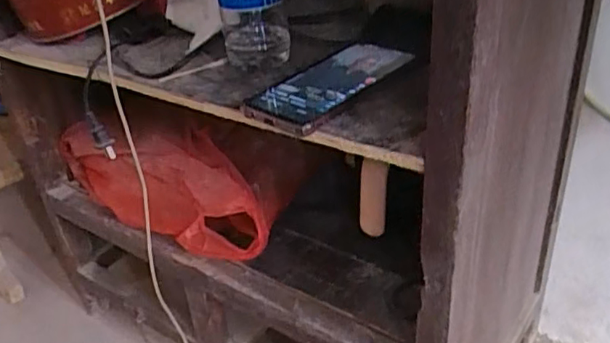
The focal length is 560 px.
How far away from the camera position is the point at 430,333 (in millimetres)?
467

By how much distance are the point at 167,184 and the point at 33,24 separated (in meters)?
0.248

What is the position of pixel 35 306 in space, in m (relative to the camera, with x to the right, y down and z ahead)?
(-0.485, 0.243, 1.015)

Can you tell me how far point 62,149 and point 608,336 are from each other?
32.95 inches

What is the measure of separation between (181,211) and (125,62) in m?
0.189

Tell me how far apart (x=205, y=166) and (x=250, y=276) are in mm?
134

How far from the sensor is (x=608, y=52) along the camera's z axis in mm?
649

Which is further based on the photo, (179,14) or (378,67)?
(179,14)

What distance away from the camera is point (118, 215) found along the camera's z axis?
71.8 cm

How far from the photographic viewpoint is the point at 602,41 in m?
0.650

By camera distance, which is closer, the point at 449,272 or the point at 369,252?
the point at 449,272

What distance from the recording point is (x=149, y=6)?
2.185 feet

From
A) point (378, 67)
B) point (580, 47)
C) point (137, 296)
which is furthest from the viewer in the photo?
point (137, 296)

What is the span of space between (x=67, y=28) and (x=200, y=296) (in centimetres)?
35.2

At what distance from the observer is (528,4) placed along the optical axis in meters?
0.419

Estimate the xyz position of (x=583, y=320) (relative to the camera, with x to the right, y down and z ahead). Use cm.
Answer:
(40.5, 21.6, 81.9)

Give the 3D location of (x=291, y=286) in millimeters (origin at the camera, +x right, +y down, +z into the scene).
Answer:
(-15, 126, 618)

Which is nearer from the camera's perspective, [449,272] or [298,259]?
[449,272]

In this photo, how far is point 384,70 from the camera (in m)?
0.498

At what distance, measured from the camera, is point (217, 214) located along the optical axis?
0.611 meters

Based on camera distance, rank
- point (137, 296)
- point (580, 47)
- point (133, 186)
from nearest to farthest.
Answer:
point (580, 47), point (133, 186), point (137, 296)

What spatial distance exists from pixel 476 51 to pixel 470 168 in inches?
3.33

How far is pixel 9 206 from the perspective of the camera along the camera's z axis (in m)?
1.301
